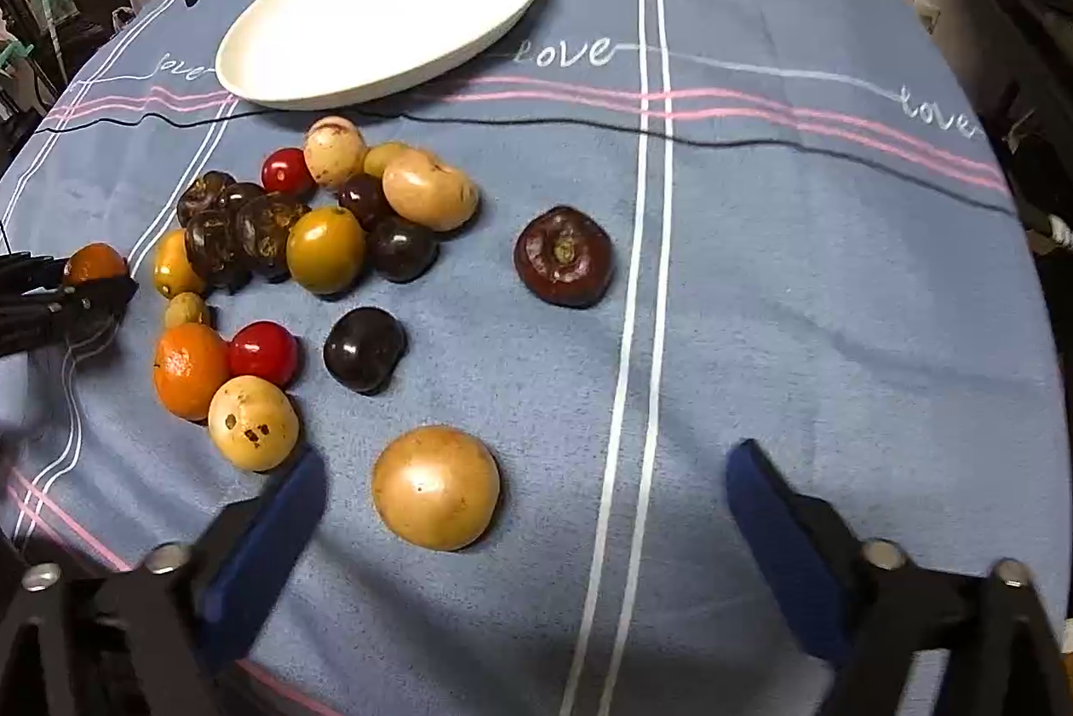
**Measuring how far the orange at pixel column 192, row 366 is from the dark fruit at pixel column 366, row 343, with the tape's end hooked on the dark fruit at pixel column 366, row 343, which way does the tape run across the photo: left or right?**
left

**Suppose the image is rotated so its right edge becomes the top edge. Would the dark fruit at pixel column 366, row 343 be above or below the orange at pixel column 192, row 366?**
above

